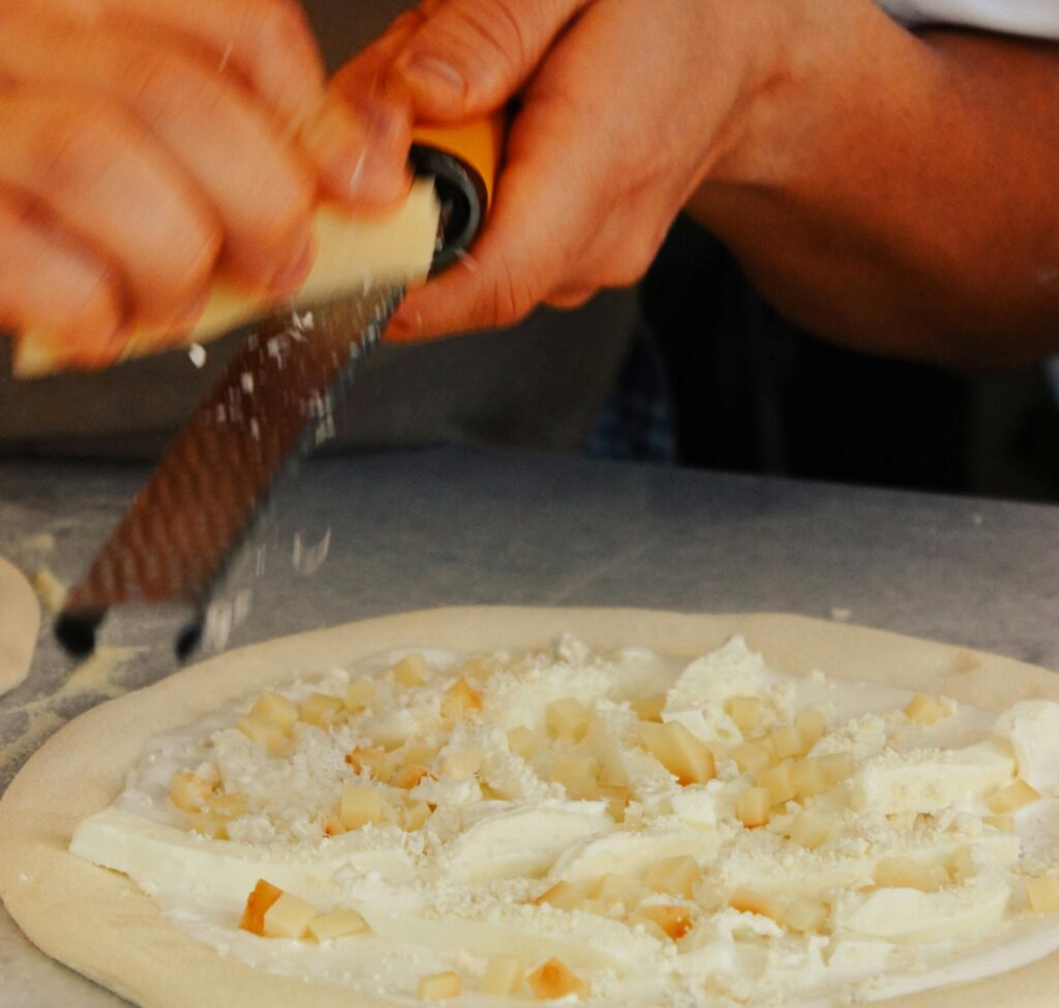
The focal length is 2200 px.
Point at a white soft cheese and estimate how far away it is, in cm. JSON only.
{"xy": [930, 779], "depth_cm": 60.3}
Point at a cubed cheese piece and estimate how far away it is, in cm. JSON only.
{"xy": [678, 751], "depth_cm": 61.4}
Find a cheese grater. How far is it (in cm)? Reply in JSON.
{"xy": [263, 424], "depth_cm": 63.0}
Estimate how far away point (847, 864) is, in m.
0.565
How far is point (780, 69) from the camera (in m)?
0.765
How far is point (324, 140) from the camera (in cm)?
56.8
